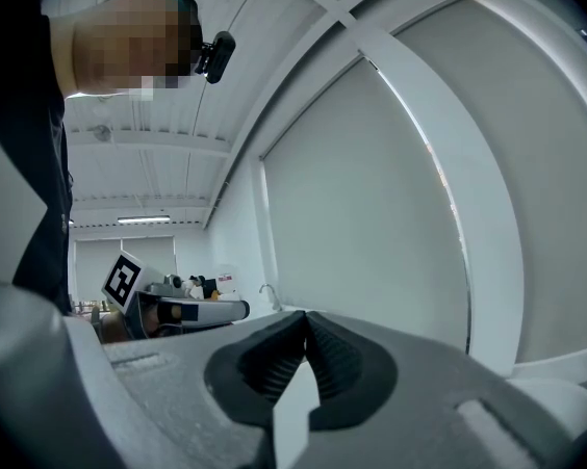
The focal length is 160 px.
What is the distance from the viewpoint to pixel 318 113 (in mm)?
1214

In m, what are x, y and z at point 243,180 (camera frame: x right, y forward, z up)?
(-0.724, 2.134, 0.772)

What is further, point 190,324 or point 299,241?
point 299,241

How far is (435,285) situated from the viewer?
2.034ft

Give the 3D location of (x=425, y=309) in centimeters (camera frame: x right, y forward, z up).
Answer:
(71.3, 64.9, -41.1)

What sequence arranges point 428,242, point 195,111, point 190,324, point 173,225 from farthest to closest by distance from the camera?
point 173,225 → point 195,111 → point 428,242 → point 190,324

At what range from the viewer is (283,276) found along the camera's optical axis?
1673mm

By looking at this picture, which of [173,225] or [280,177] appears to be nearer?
[280,177]

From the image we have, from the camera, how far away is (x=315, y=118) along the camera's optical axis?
1.247m

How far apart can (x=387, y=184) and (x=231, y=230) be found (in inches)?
95.74

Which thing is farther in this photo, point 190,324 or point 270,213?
point 270,213

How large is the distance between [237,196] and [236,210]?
224mm

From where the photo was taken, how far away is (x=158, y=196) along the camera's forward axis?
2.827 m

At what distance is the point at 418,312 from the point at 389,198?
2.230ft

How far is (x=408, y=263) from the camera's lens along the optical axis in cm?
73.9

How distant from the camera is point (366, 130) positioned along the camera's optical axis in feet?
2.911

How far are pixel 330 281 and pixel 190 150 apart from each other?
7.431ft

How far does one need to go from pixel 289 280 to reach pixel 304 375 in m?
0.996

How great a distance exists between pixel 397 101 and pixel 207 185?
3402 millimetres

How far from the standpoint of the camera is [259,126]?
5.581 feet

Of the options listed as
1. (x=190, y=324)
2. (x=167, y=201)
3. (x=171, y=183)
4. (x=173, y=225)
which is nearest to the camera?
(x=190, y=324)

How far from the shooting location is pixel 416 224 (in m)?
0.703

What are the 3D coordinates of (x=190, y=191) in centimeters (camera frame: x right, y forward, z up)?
(-226.3, 308.0, 93.7)
